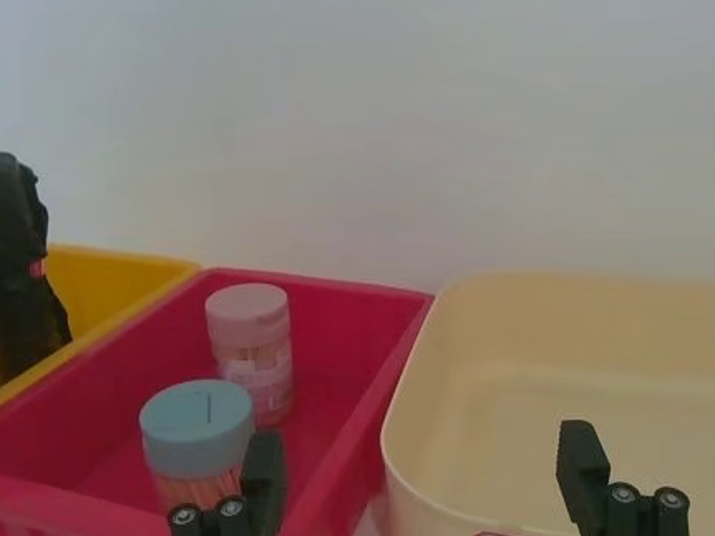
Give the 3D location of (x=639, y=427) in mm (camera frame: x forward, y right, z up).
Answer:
(410, 184, -104)

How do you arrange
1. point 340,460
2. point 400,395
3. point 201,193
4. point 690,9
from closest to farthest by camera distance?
point 340,460 < point 400,395 < point 690,9 < point 201,193

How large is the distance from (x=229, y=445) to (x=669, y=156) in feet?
1.10

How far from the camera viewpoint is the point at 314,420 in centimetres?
42.2

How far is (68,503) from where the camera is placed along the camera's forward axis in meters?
0.26

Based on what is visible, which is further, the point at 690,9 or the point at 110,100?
the point at 110,100

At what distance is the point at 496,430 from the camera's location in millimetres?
412

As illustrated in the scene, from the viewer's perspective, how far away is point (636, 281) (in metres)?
0.44

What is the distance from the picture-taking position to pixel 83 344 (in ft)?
1.25

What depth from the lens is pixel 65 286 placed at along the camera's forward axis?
0.54 metres

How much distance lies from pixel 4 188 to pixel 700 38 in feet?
1.42

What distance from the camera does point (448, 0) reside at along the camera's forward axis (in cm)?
44.4

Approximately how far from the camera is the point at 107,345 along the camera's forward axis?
1.255 ft

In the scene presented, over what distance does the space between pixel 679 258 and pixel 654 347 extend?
0.216ft

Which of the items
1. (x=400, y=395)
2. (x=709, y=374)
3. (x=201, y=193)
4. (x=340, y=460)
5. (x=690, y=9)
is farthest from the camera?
(x=201, y=193)

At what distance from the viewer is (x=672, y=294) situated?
1.405 ft

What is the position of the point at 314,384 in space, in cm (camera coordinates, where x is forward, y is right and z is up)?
(45.8, -3.0, -8.2)

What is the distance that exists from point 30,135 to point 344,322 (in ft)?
1.29

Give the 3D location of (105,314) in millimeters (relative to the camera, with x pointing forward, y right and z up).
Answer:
(530, -201, -38)

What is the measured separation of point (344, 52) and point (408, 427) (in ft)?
0.95

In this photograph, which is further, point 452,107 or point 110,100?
point 110,100

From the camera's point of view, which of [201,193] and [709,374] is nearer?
[709,374]

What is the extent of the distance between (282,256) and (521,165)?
0.22 metres
